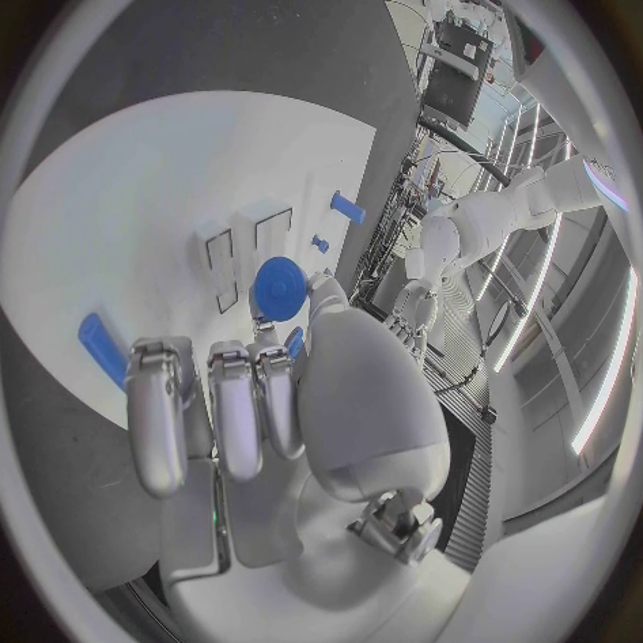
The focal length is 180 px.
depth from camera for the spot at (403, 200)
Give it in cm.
63.6 cm

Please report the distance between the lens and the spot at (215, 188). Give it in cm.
8.8 cm

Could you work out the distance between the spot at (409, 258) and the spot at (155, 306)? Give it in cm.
36.6 cm

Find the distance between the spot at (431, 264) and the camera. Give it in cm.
30.4 cm

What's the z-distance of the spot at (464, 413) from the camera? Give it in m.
1.126 m

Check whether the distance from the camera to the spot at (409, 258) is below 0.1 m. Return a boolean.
false

